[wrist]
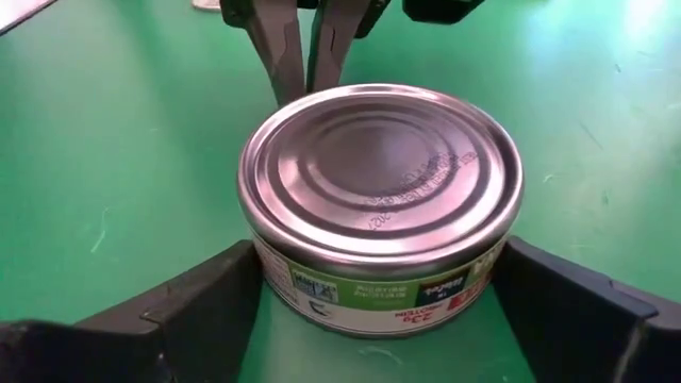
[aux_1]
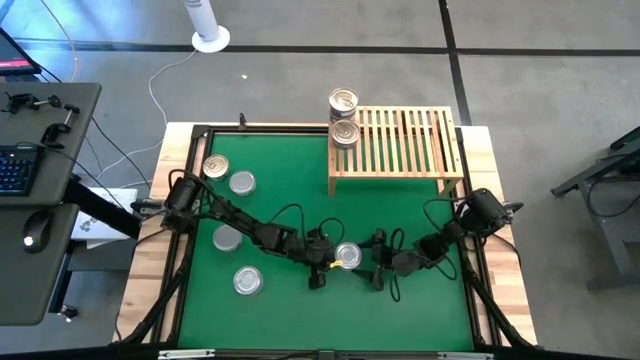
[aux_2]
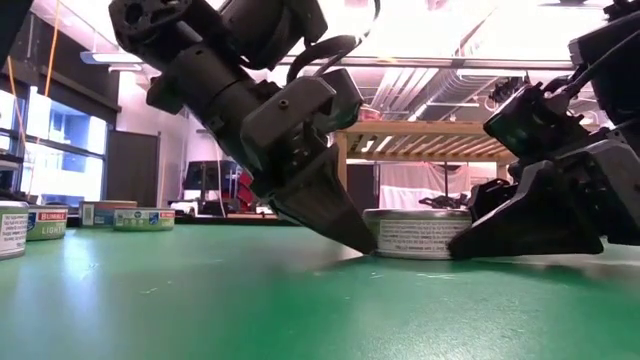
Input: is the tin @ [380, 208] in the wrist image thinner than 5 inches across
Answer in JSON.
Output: {"value": true}
